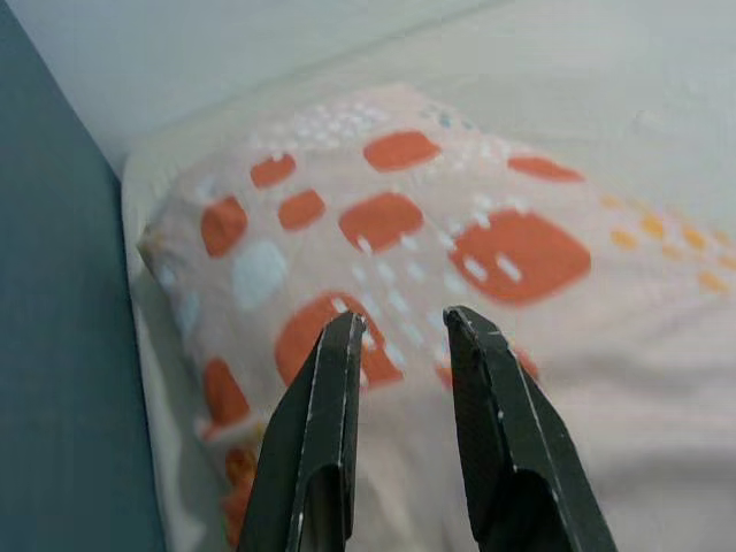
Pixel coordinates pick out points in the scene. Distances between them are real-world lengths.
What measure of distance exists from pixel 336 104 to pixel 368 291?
0.28 meters

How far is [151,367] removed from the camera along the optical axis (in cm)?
42.8

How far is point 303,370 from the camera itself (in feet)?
0.28

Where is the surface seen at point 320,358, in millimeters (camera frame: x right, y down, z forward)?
(-10, 16, 87)

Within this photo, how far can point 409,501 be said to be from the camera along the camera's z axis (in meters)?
0.19

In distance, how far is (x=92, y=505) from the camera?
277 millimetres

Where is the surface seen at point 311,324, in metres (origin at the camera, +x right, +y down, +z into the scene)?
(-0.035, 0.030, 0.273)

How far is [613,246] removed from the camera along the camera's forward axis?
0.866 feet

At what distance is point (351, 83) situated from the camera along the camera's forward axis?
81.7 centimetres

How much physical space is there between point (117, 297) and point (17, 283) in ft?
0.62

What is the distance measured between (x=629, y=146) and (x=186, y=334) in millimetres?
554

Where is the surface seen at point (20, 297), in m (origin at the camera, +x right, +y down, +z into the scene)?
(-0.225, 0.016, 0.297)

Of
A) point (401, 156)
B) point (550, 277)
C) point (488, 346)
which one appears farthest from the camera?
point (401, 156)

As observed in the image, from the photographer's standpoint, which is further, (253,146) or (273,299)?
(253,146)

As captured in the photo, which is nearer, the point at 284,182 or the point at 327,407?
the point at 327,407

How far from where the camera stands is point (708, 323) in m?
0.23

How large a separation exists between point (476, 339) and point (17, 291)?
0.32 metres

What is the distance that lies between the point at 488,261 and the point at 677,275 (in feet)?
0.33

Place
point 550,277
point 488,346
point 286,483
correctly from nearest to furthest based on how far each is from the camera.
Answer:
point 286,483 < point 488,346 < point 550,277

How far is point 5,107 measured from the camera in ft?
1.34

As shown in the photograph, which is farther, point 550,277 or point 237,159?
point 237,159

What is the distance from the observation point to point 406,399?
21.3 cm
